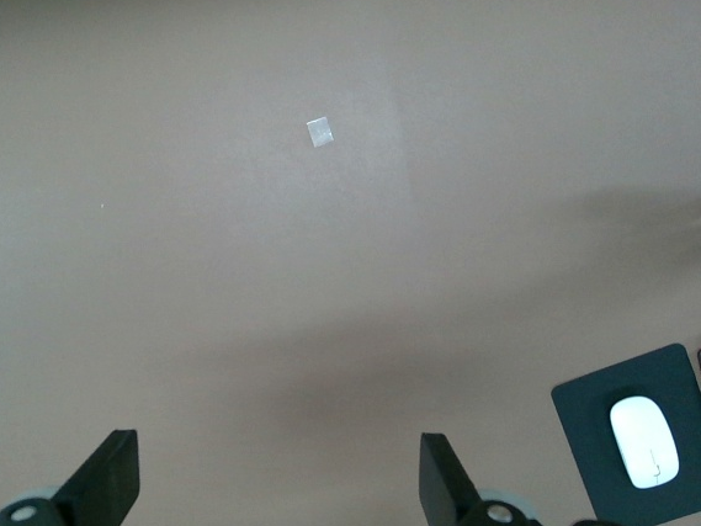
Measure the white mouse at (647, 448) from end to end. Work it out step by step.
Actual span ≈ 10.7 cm
Opposite edges: (630, 397), (659, 484)
Span in the image = √((659 − 630)² + (484 − 397)²) = 92 px
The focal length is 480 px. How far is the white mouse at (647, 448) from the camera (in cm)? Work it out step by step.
Depth = focal length × actual span / span in the image = 480 × 10.7 / 92 = 55.8 cm
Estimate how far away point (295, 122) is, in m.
0.558
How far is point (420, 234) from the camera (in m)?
0.562
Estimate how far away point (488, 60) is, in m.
0.539
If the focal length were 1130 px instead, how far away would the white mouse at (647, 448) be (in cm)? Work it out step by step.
Depth = focal length × actual span / span in the image = 1130 × 10.7 / 92 = 131.4 cm
